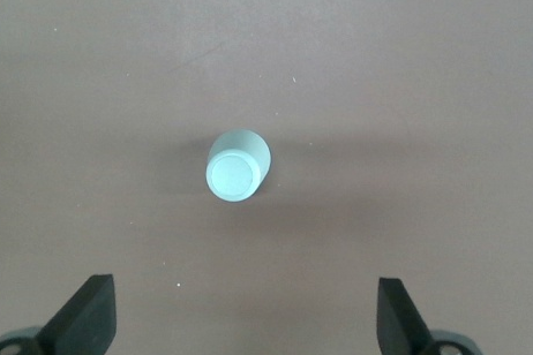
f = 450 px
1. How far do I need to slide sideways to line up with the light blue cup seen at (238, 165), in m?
left by 0.030 metres
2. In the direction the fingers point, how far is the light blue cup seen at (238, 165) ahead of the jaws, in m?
0.292 metres
